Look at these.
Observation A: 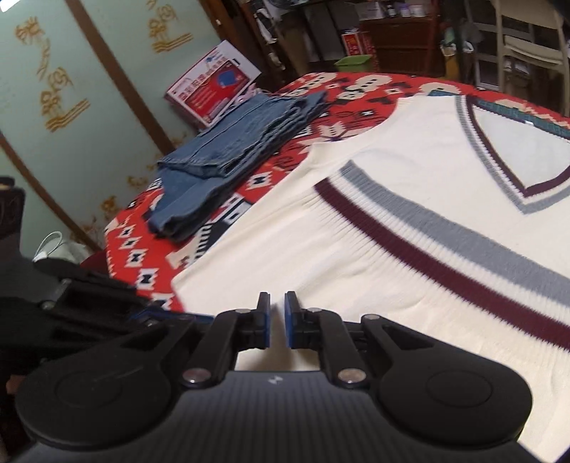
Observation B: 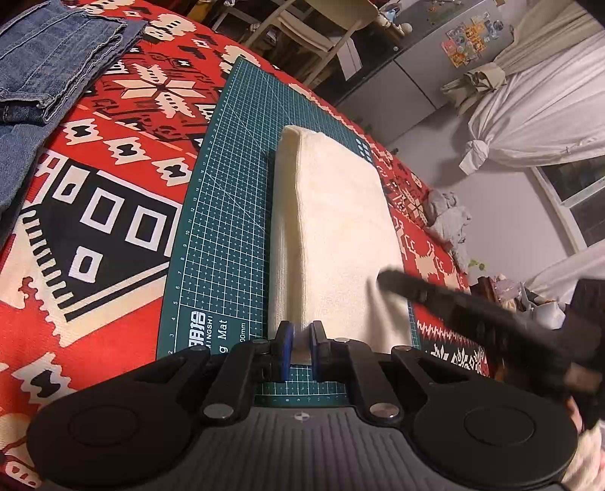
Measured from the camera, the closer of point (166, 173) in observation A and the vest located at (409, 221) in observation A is the vest located at (409, 221) in observation A.
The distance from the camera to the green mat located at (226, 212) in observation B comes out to 21 cm.
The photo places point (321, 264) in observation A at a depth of 17 cm.
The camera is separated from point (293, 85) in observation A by 51 cm.
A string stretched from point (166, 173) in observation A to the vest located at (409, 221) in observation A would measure 35 cm.
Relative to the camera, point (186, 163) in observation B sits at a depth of 20 cm.
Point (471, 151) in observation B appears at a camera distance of 124 cm.
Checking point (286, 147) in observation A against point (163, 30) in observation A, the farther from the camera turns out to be point (163, 30) in observation A.
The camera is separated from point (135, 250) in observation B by 15 cm.
